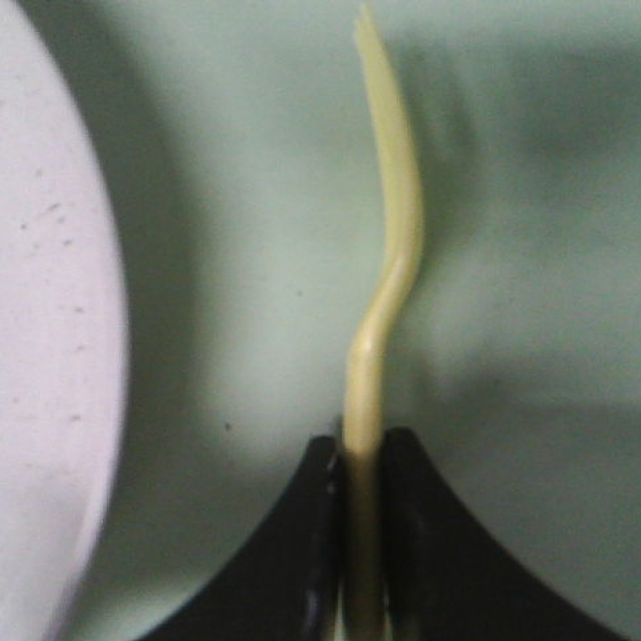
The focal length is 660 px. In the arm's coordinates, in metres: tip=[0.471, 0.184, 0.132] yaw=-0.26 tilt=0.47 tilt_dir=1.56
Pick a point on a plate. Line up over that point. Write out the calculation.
Plate: pixel (30, 319)
Where the gripper would land: (378, 477)
Gap right in the picture ≈ -0.066 m
Gap up in the picture ≈ 0.032 m
Picture right, in the arm's axes = (cos(yaw), sin(yaw)) = (cos(-0.26), sin(-0.26)) = (0.966, -0.257)
Picture up, in the arm's axes = (-sin(yaw), cos(yaw)) = (0.257, 0.966)
Move = gap right * picture right + gap up * picture up = -0.066 * (0.966, -0.257) + 0.032 * (0.257, 0.966) = (-0.056, 0.048) m
Goal = tip + move = (0.471, 0.184) + (-0.056, 0.048) = (0.415, 0.232) m
Distance to move = sqrt((-0.056)^2 + 0.048^2) = 0.074 m
Already lined up (within 0.02 m)? 0.074 >= 0.02, so no
